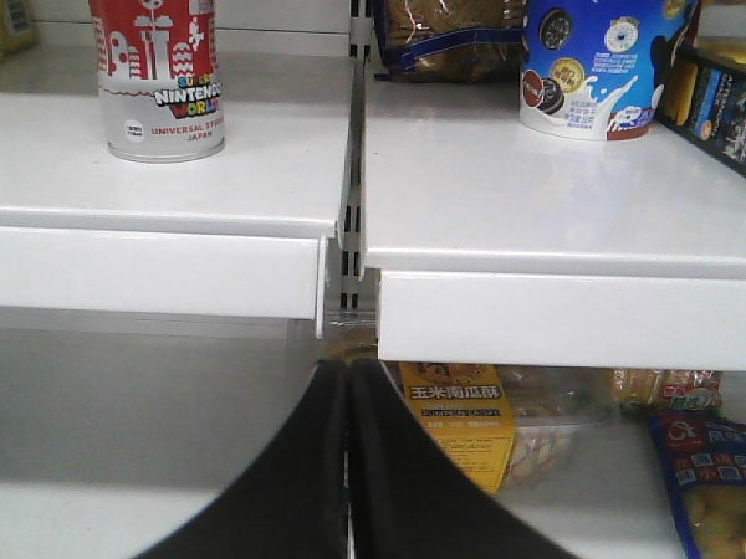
how far is the yellow label at (456, 400) away from the gripper tips
Round it.
approx. 33 cm
